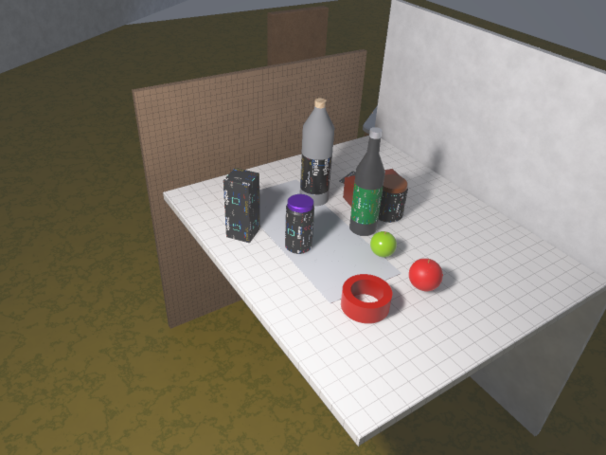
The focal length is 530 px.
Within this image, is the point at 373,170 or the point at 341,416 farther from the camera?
the point at 373,170

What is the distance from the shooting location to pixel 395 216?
1.49 m

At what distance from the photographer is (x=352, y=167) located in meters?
1.76

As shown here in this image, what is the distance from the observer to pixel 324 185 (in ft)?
5.00

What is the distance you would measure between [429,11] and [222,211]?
86.7cm

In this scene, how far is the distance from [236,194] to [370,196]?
0.35 meters

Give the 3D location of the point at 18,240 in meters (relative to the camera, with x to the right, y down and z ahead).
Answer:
(-1.318, 0.059, 2.457)

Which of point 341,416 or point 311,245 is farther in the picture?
point 311,245

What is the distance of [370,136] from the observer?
4.271 feet

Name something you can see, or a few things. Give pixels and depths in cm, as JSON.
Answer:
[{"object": "jar", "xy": [393, 198], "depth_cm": 145.5}, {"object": "bottle", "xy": [317, 154], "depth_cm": 145.5}, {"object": "box", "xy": [241, 205], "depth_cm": 134.0}]

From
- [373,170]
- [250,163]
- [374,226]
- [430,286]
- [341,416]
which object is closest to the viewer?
[341,416]

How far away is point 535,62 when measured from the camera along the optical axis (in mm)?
1344

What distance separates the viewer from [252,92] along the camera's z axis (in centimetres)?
170.5

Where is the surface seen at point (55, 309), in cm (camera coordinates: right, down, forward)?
(-98.9, 32.7, 211.7)

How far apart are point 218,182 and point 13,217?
1.50m

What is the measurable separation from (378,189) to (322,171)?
0.20 meters

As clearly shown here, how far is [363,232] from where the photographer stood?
1.44 meters

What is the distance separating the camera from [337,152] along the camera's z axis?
183.9 centimetres
